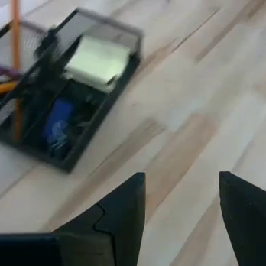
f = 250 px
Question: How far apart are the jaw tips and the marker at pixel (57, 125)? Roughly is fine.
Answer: About 22 centimetres.

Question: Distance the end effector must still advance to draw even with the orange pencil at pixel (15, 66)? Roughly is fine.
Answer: About 17 centimetres.

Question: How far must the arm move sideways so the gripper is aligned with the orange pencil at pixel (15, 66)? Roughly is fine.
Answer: Left 16 centimetres.

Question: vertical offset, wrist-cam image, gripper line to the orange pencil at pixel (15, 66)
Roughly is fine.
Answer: Up 4 centimetres.

